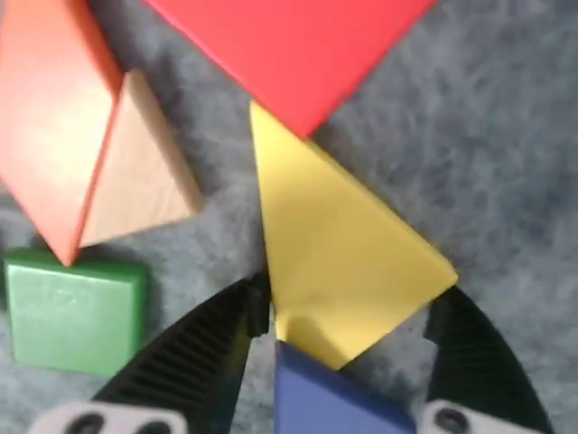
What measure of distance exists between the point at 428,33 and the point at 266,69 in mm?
35

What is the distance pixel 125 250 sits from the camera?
0.371ft

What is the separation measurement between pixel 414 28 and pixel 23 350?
131 millimetres

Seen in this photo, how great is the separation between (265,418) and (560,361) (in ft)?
0.312

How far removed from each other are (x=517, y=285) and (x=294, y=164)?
72mm

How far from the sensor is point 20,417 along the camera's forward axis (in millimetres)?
146

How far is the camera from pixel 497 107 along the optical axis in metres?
0.092

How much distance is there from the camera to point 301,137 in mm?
90

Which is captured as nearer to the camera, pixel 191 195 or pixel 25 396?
pixel 191 195

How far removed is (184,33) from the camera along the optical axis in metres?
0.079

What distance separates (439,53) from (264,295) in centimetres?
7.0

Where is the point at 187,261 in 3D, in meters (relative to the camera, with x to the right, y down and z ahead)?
(-0.027, 0.014, 0.115)

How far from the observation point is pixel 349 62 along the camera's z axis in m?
0.079

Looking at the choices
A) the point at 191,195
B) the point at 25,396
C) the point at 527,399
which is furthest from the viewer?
the point at 25,396

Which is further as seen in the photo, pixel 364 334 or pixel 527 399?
pixel 364 334

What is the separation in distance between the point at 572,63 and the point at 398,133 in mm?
38

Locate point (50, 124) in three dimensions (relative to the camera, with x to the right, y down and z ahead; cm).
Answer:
(-5.1, -1.9, 9.0)

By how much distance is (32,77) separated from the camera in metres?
0.085

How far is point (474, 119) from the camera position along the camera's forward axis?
9.3cm

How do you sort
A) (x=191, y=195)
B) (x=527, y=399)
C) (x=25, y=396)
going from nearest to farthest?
(x=527, y=399) < (x=191, y=195) < (x=25, y=396)

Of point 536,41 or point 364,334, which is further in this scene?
point 364,334

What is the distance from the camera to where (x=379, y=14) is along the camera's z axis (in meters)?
0.076

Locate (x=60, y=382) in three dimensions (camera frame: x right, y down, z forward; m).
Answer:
(-0.074, 0.056, 0.137)
